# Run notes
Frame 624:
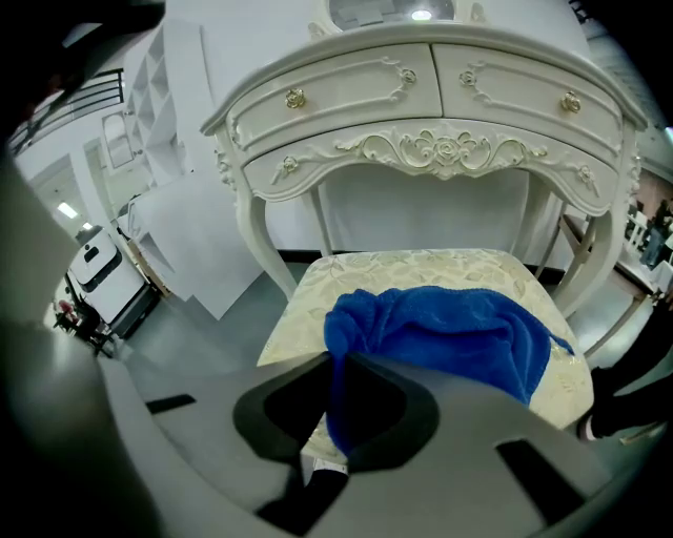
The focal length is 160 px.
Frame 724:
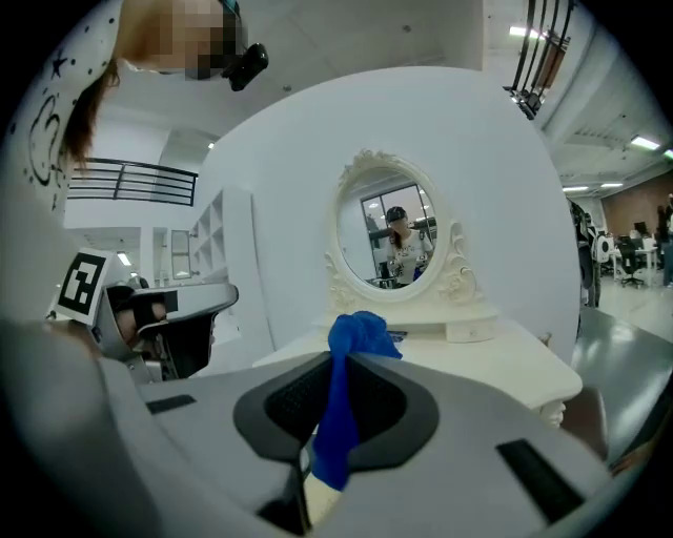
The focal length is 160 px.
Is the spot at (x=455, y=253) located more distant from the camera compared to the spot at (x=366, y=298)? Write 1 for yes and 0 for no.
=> 0
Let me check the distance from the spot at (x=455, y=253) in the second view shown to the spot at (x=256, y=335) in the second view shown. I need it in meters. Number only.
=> 1.285
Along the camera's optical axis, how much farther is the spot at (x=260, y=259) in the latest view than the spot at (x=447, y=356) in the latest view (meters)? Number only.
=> 0.750
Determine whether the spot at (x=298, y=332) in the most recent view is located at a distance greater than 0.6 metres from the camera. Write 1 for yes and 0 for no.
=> 1
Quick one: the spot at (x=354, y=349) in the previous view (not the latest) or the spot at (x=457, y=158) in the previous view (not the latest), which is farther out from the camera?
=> spot at (x=457, y=158) in the previous view (not the latest)
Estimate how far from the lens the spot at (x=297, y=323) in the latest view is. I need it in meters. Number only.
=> 0.968
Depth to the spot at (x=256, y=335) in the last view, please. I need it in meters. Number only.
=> 1.042
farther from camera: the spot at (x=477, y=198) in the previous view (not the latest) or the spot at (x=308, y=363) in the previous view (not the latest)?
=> spot at (x=477, y=198) in the previous view (not the latest)
